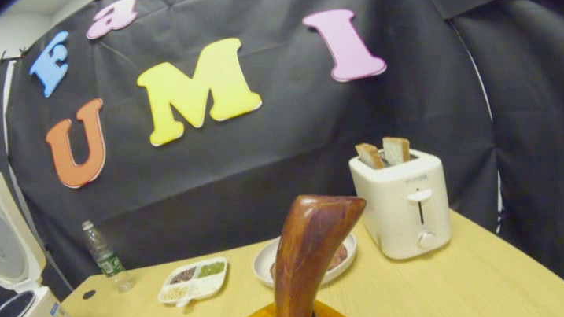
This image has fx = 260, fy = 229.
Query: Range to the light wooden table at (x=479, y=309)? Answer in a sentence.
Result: The range from the camera to the light wooden table at (x=479, y=309) is 7.1 inches.
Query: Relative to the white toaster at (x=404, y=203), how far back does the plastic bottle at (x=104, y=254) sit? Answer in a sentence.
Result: The depth gap between the white toaster at (x=404, y=203) and the farther plastic bottle at (x=104, y=254) is 6.0 inches.
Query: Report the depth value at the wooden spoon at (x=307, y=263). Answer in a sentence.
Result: The distance from the camera to the wooden spoon at (x=307, y=263) is 3.1 inches.
